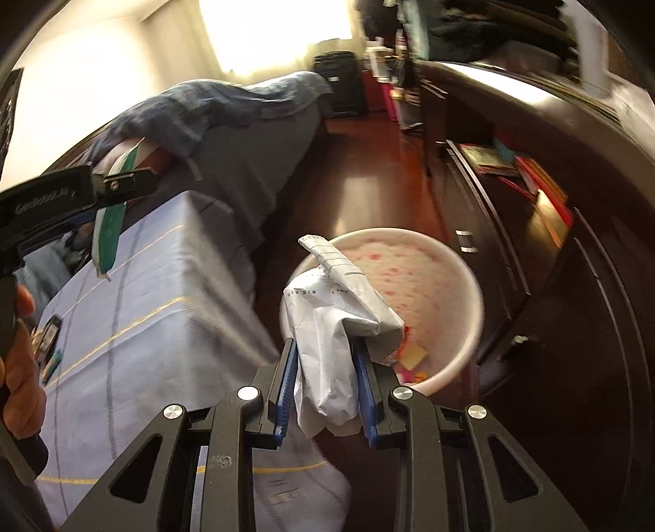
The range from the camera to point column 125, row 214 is 0.50 m.
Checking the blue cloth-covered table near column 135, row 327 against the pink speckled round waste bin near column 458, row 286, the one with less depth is the blue cloth-covered table.
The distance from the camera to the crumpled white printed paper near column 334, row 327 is 0.10 m.
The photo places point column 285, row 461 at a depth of 0.24 m.
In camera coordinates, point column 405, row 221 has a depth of 0.97 m.
